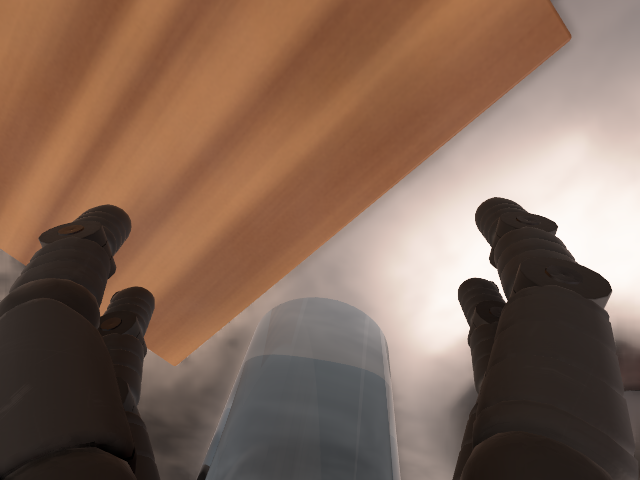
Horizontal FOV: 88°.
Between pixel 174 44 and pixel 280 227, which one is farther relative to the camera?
pixel 280 227

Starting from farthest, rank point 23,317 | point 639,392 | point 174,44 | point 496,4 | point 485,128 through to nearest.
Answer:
1. point 639,392
2. point 485,128
3. point 174,44
4. point 496,4
5. point 23,317

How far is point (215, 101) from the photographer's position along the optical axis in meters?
0.18

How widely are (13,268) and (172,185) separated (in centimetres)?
19.9

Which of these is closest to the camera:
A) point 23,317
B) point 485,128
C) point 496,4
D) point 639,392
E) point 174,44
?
point 23,317

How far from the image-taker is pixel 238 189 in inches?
8.05

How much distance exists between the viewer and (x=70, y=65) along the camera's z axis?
0.593ft

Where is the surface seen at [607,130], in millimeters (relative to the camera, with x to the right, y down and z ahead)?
(163, -62, 186)

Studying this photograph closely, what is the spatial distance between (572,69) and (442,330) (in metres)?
0.19

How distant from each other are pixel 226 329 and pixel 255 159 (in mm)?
167

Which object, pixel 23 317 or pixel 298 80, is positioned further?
pixel 298 80

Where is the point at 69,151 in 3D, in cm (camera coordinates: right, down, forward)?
(-15.6, -5.5, 20.5)

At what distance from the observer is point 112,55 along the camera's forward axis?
0.18 meters

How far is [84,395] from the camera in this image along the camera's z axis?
4.9 centimetres

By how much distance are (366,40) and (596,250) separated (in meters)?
0.20

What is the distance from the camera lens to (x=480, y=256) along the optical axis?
9.14 inches

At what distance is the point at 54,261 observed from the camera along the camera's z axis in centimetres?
8.2

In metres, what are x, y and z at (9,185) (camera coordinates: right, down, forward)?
(-0.209, -0.037, 0.221)

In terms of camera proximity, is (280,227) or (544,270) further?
(280,227)

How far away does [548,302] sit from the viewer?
0.213 ft

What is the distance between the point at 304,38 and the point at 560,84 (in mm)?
140

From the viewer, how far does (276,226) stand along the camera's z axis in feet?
0.70

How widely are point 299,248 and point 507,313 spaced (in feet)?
0.52
